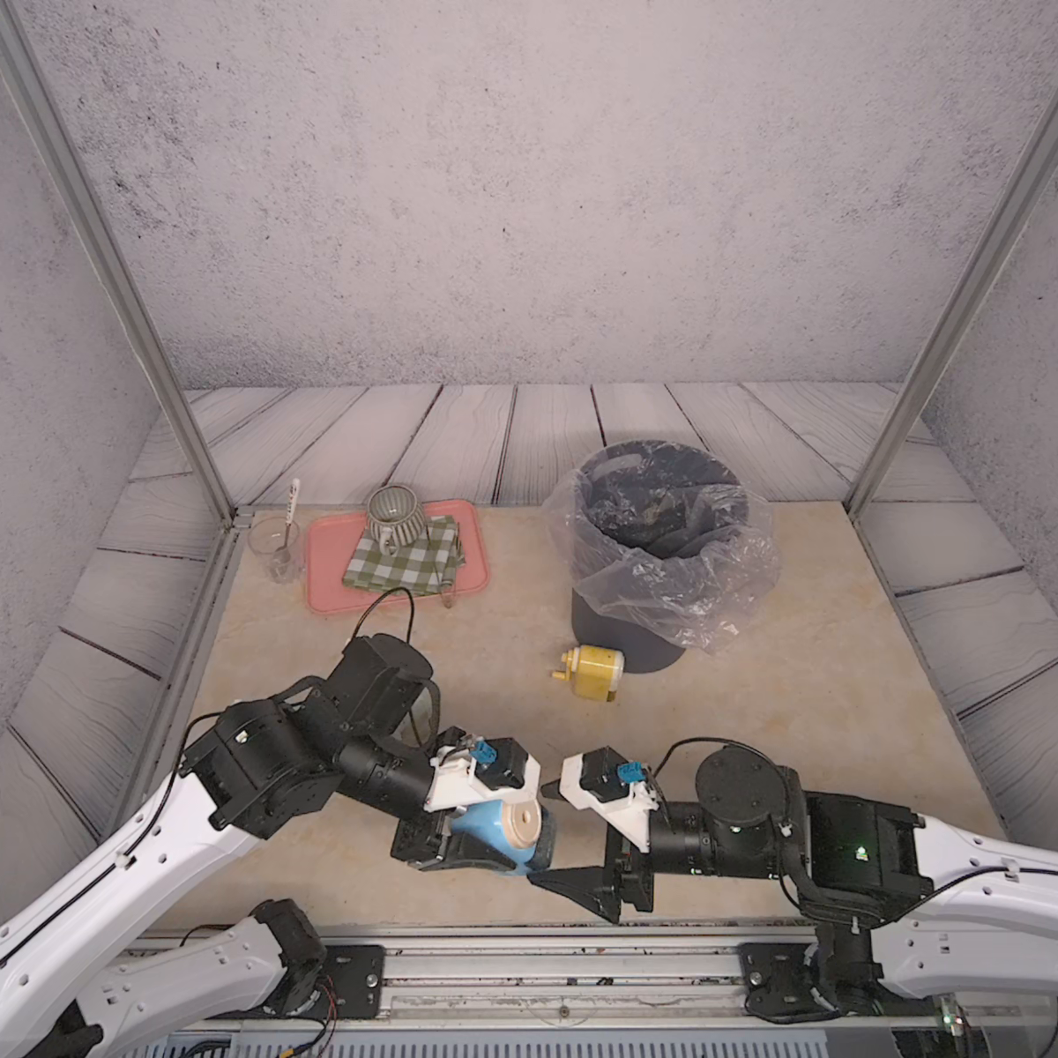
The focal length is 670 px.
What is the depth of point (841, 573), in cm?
114.2
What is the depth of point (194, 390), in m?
1.08
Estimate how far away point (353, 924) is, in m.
0.79
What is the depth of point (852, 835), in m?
0.49
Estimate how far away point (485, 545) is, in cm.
118.7
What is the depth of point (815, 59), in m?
0.76
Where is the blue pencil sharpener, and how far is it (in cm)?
(514, 827), 55.6 cm
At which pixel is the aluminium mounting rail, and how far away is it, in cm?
(343, 979), 74.3 cm
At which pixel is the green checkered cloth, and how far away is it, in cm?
(432, 563), 113.2 cm
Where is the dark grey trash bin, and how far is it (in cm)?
(657, 525), 97.4 cm
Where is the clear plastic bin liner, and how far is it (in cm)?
(662, 530), 99.1 cm
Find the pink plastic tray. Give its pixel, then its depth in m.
(332, 538), 1.188 m
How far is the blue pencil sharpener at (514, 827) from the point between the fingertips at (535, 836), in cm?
5.0
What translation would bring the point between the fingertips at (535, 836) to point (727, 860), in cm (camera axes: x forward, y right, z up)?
-7.9, 14.5, 1.5
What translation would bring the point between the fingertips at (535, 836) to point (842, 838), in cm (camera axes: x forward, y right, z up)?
-10.4, 22.2, 4.2
